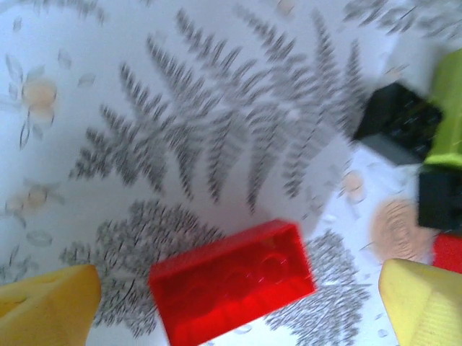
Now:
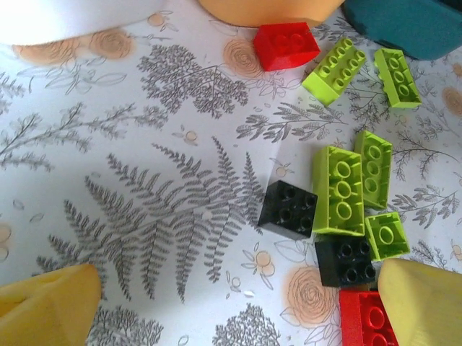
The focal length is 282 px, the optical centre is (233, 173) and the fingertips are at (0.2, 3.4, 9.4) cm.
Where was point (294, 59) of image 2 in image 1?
out of view
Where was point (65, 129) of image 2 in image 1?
out of view
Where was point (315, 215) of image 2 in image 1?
[436, 137]
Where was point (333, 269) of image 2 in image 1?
[441, 208]
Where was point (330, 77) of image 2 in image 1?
out of view
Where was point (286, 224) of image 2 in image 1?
[400, 140]
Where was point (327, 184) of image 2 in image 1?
[459, 99]
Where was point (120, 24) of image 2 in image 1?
out of view
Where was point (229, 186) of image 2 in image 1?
[325, 81]
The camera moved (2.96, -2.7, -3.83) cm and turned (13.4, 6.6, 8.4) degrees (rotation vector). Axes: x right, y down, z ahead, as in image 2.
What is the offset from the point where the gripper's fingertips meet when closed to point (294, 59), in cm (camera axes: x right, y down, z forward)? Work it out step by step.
Same point in image 1: out of view, so can't triangulate
Estimated depth ≈ 23.4 cm
Right of the camera = (x − centre x) × depth / focal length = (294 − 233) × 23.4 / 282 = 5.1 cm
Down from the camera = (y − centre y) × depth / focal length = (59 − 173) × 23.4 / 282 = -9.5 cm
From the fingertips = (right, down, depth) − fingertips = (5.1, -9.5, 23.4) − (0.2, 3.4, 9.4) = (4.9, -12.9, 14.0) cm
Between the fingers? no
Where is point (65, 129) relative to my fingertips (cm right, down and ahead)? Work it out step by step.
Same point in image 1: out of view, so can't triangulate
Estimated depth ≈ 17.6 cm
Right of the camera = (x − centre x) × depth / focal length = (65 − 233) × 17.6 / 282 = -10.5 cm
Down from the camera = (y − centre y) × depth / focal length = (129 − 173) × 17.6 / 282 = -2.7 cm
From the fingertips = (right, down, depth) − fingertips = (-10.5, -2.7, 17.6) − (0.2, 3.4, 9.4) = (-10.7, -6.1, 8.2) cm
Between the fingers? no
